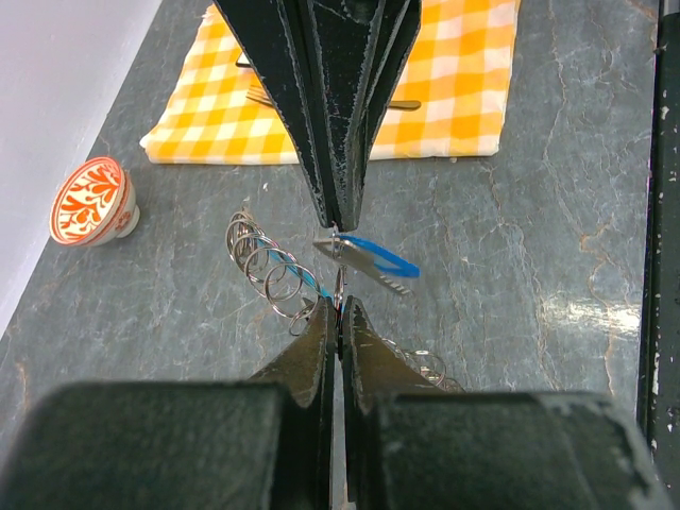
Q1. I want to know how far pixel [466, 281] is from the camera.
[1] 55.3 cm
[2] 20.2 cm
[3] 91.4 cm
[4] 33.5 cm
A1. 4

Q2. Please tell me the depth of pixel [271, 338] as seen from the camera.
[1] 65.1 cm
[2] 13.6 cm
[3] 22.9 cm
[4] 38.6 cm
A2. 4

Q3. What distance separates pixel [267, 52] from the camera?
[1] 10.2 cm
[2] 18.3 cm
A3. 1

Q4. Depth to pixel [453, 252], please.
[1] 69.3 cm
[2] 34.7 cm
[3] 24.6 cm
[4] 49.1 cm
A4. 2

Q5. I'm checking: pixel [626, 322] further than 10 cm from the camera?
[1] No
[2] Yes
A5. 2

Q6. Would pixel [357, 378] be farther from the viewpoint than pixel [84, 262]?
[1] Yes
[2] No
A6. 2

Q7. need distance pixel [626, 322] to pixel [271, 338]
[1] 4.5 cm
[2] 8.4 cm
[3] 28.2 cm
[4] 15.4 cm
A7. 3

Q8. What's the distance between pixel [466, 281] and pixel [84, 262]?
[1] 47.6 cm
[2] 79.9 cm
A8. 1

